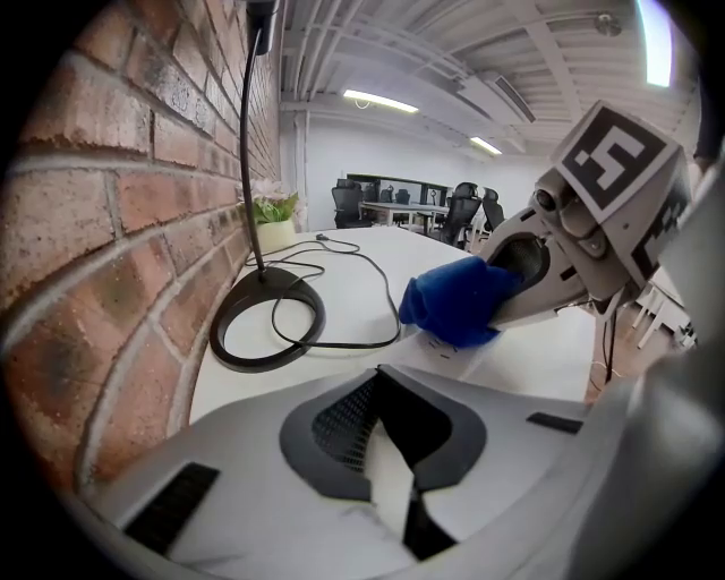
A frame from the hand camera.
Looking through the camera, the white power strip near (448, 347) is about 13.3 centimetres away.
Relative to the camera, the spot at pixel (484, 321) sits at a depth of 12.1 centimetres.
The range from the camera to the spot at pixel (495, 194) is 178.3 centimetres.
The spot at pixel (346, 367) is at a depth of 14.8 centimetres.
